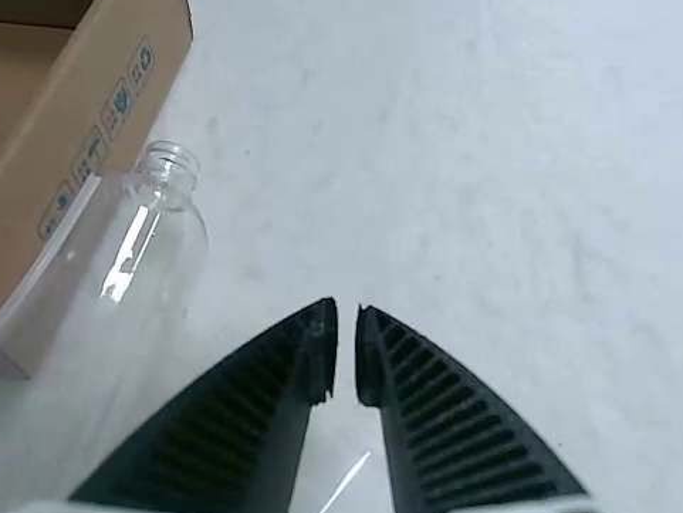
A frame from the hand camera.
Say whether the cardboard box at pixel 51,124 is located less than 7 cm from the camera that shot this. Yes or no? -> No.
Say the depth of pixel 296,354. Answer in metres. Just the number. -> 0.122
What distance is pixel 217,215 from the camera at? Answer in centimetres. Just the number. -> 21.0
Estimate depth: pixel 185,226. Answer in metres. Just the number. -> 0.209
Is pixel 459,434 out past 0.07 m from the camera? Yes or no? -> Yes.
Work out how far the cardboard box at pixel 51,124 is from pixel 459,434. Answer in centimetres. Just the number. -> 13.7
